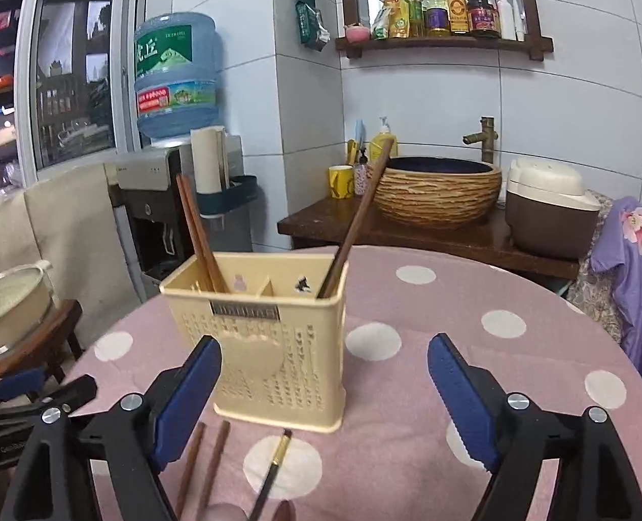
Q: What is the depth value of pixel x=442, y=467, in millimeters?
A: Approximately 212 millimeters.
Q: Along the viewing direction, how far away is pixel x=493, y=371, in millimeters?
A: Approximately 306 millimeters.
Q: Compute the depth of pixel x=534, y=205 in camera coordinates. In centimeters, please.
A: Approximately 50.6 centimeters.
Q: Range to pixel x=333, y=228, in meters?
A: Approximately 0.792 meters.
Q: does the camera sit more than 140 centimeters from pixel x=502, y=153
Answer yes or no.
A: No.
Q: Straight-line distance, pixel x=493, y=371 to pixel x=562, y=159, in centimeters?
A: Approximately 89.6 centimeters.
